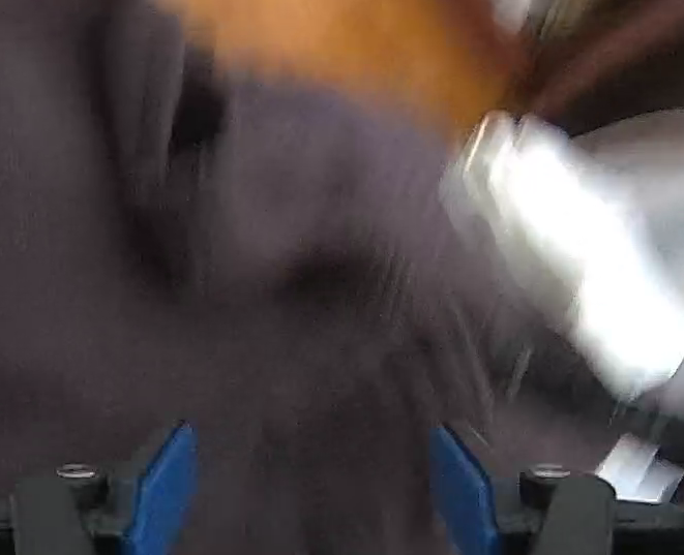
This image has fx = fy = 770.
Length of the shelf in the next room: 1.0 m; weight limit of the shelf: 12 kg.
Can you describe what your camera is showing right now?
It's a motion-blurred view of a dark, fabric-like area with an orange patch at the top and a bright white shape on the right, with my two blue-padded gripper fingers at the bottom.

Give me the direct distance from the spot at 537,18 to the point at 588,238. In cm, please.
About 71.3 centimetres.

How far into the scene is the point at 588,238, counting from the camera (cm)?
About 77.4 centimetres.

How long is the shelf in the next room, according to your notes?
1.0 m

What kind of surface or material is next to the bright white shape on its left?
The bright white shape is next to a dark, greyish-brown area that looks like fabric.

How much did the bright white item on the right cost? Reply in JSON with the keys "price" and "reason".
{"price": null, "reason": "The price can't be told from a photo."}

Looking at this photo, what's the depth of the spot at 454,95 (cm)?
About 103.5 centimetres.

